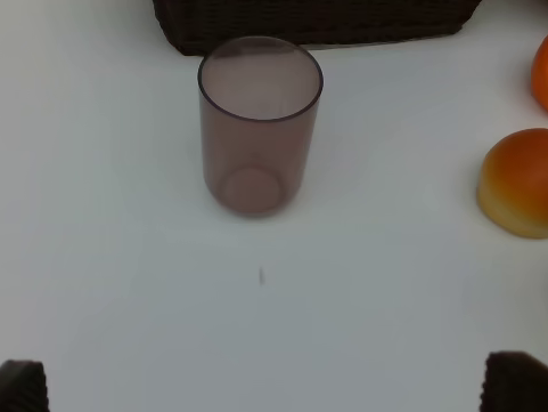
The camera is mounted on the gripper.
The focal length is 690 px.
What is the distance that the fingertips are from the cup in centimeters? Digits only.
23.9
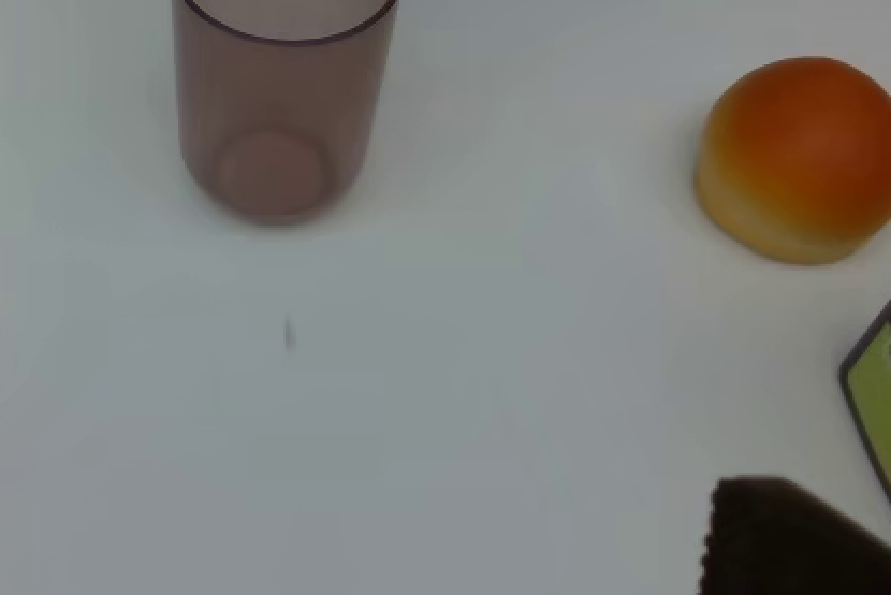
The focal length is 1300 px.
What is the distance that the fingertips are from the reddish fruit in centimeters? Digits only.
32.8
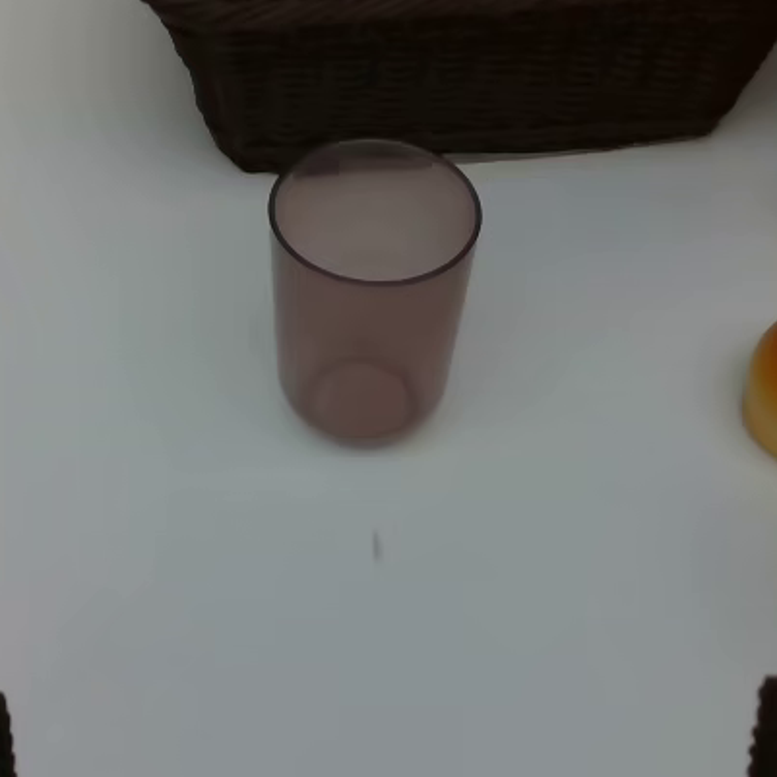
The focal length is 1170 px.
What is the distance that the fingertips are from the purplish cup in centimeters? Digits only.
24.0
